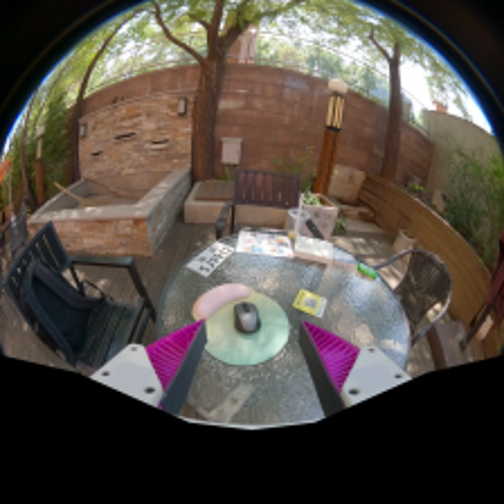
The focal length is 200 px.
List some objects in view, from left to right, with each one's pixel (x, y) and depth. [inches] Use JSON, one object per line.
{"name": "pink wrist rest", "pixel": [217, 298], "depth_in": 19.5}
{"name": "white paper", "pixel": [217, 255], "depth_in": 26.6}
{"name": "green round mouse pad", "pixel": [226, 343], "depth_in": 16.1}
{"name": "black computer mouse", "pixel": [246, 316], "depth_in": 17.2}
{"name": "white paper", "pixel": [248, 241], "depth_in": 30.1}
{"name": "black chair", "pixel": [250, 187], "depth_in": 54.3}
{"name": "yellow card", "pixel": [313, 304], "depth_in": 21.1}
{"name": "lamp post", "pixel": [336, 104], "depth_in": 65.6}
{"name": "white paper", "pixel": [338, 255], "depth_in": 28.7}
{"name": "green object", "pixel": [367, 271], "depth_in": 26.1}

